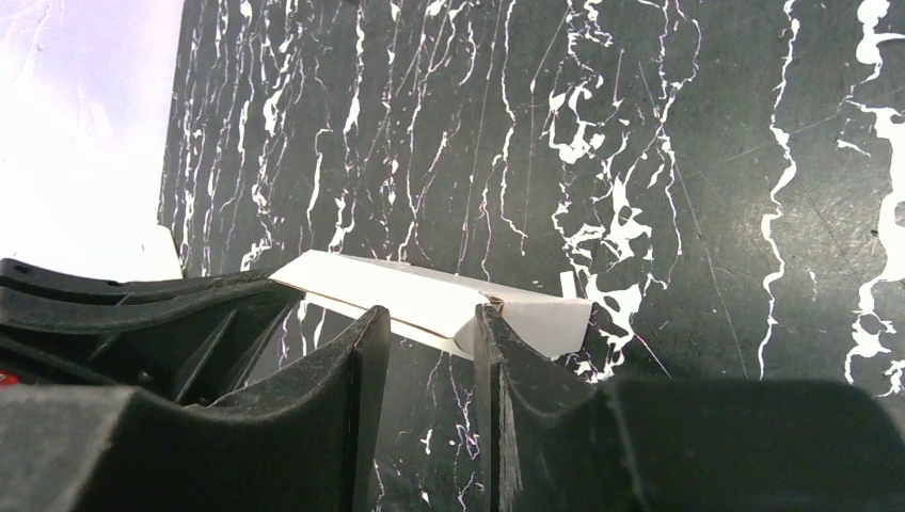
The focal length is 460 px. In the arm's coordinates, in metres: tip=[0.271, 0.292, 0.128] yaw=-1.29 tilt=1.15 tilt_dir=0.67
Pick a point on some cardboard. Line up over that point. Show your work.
Cardboard: pixel (347, 283)
Going straight down, the gripper lands at: (535, 316)
Gap right in the image ≈ -0.072 m
Gap up in the image ≈ 0.017 m
Image right, in the arm's axes = (cos(yaw), sin(yaw)) = (cos(-1.29), sin(-1.29)) = (0.277, -0.961)
Image up, in the arm's axes = (-sin(yaw), cos(yaw)) = (0.961, 0.277)
Move = gap right · image right + gap up · image up = -0.072 · (0.277, -0.961) + 0.017 · (0.961, 0.277) = (-0.004, 0.074) m
New position = tip + move = (0.271, 0.292) + (-0.004, 0.074) = (0.267, 0.366) m
Length of the move = √((-0.004)² + 0.074²) = 0.074 m
Lined up to begin with (within 0.02 m)? 0.074 ≥ 0.02, so no
